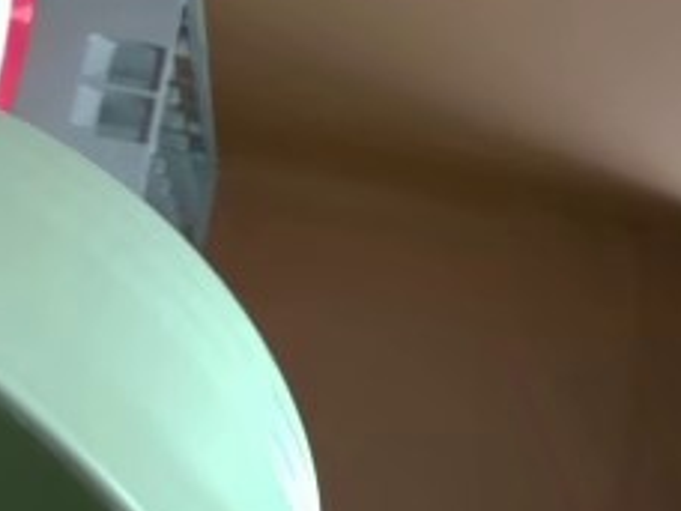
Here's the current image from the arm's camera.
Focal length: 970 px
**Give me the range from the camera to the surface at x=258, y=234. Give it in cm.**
115.4 cm.

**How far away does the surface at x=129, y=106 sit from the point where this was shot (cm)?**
55.7 cm.

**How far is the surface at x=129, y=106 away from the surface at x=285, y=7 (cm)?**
29.0 cm.

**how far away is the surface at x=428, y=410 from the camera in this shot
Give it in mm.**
1072 mm.

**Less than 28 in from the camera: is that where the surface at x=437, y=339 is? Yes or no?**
No.

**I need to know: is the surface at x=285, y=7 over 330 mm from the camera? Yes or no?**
Yes.

